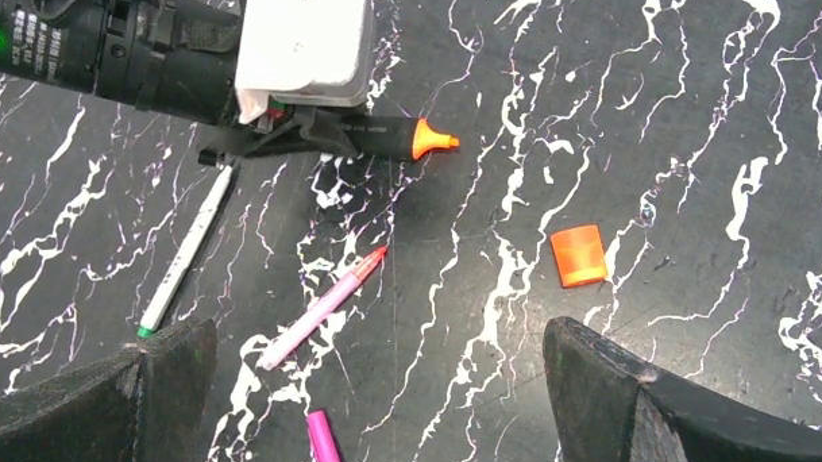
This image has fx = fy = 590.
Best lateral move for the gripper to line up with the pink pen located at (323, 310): left.
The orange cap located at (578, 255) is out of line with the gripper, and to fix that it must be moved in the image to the left.
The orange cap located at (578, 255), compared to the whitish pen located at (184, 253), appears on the right side in the image.
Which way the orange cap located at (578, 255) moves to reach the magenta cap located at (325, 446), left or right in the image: left.
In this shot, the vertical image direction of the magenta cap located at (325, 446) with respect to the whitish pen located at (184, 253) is down.
